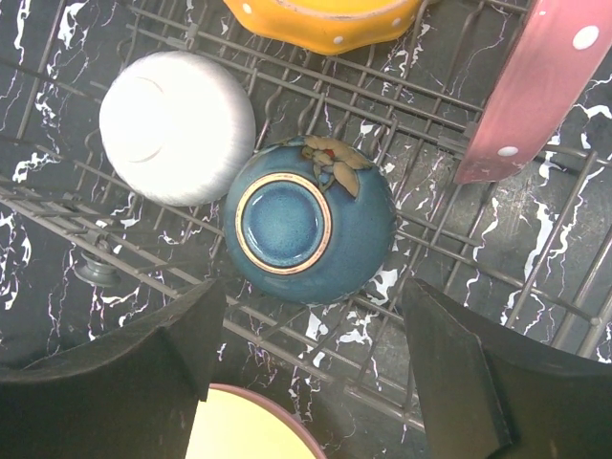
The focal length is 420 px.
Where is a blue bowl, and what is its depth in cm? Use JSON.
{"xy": [310, 212], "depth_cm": 22.7}
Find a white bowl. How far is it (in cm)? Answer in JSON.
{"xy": [178, 120], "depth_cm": 26.8}
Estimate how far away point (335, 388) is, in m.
0.323
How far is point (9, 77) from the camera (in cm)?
40.0
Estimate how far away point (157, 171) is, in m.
0.267
